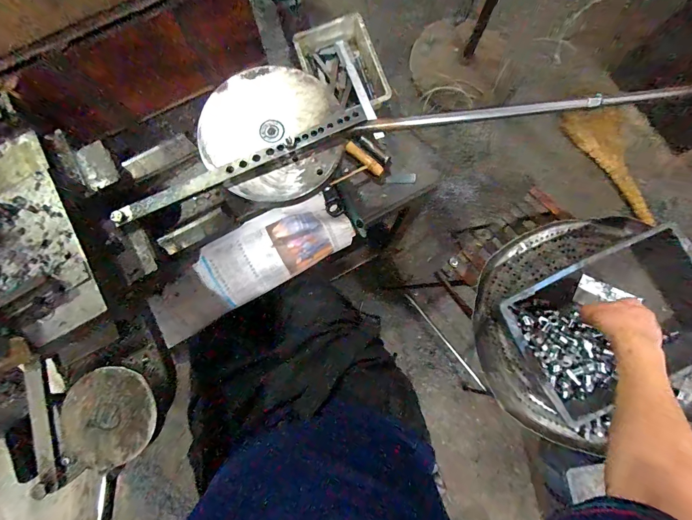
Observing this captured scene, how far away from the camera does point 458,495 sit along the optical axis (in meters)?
1.12

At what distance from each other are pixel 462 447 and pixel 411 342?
0.39 meters

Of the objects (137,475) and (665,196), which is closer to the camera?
(137,475)

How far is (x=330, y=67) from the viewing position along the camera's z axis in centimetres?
59.4

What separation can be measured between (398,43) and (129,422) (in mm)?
1408

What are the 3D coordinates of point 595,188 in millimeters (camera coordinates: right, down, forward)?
(992, -284, 1288)

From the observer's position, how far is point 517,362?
1.862ft

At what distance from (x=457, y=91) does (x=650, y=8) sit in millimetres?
684

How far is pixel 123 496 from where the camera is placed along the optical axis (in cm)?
44.9

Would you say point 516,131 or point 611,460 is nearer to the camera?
point 611,460

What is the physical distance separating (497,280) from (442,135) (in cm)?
81.3

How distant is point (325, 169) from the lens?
0.42 metres

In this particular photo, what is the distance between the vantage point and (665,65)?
1.17 m

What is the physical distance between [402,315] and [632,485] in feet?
3.02

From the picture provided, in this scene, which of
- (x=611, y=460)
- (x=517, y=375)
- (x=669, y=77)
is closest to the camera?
(x=611, y=460)

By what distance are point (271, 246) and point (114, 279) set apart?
20.8 centimetres

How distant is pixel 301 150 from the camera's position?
41.4cm

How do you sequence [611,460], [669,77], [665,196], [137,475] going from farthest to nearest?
[665,196] → [669,77] → [137,475] → [611,460]

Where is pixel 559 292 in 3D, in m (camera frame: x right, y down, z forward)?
(0.380, 0.058, 0.576)

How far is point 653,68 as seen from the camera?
1.19 m

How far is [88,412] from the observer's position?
13.39 inches

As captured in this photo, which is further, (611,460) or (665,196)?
(665,196)

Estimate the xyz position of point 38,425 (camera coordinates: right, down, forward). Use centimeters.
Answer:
(-32.0, 17.2, 33.8)
